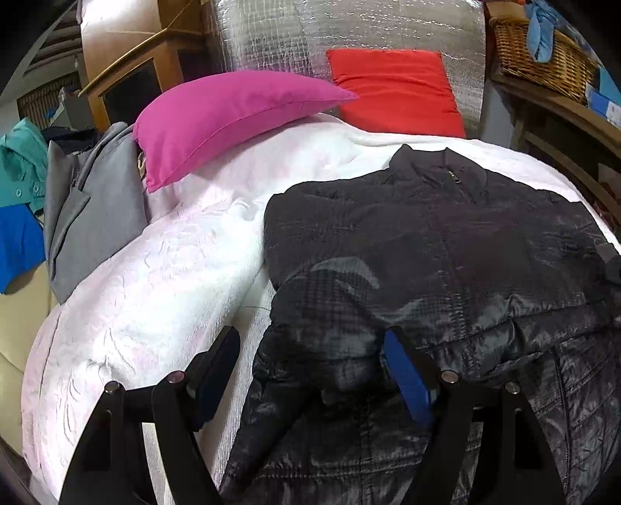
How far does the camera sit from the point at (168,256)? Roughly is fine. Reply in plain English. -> From the viewpoint of this photo, the point at (168,256) is 28 cm away.
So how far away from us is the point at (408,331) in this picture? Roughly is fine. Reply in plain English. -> The depth of the point at (408,331) is 12 cm.
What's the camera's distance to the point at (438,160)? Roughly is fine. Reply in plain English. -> The point at (438,160) has a depth from the camera of 33 cm.
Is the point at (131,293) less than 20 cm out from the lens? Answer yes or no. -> no
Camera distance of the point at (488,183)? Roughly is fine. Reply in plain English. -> In camera coordinates, the point at (488,183) has a depth of 28 cm.
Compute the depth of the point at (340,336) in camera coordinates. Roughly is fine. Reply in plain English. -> Measured from the camera, the point at (340,336) is 13 cm away.
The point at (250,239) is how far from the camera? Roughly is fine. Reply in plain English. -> From the viewpoint of this photo, the point at (250,239) is 26 cm away.
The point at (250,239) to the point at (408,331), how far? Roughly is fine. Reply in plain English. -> The point at (250,239) and the point at (408,331) are 19 cm apart.
